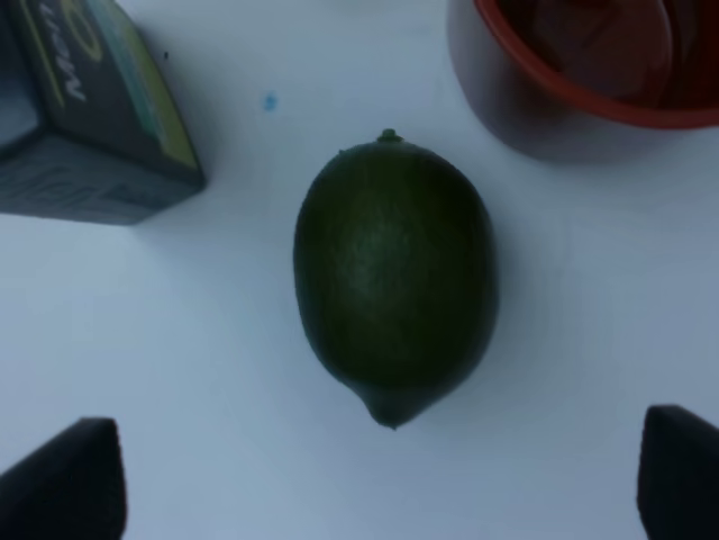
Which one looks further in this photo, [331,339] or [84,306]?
[84,306]

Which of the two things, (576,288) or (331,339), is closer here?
(331,339)

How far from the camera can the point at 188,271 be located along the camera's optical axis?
0.24m

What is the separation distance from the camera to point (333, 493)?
0.769 ft

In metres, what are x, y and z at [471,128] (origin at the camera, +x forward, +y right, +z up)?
(0.229, 0.038, 0.049)

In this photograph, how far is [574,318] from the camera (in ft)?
0.75

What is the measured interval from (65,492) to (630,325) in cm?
18.7

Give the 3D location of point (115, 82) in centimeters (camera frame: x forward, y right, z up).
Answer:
(18.2, -6.5, 5.1)

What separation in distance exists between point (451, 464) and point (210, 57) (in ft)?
0.53

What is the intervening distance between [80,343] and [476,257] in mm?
144

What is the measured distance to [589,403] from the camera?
231mm

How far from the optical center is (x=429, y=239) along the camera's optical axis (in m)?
0.18

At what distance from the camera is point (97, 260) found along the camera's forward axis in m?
0.24

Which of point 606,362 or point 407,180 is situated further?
point 606,362

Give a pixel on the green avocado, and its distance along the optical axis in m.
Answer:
(393, 277), 0.175 m

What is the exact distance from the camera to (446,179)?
0.19m

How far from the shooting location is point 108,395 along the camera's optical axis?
0.24 meters

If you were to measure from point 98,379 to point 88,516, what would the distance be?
0.472 ft
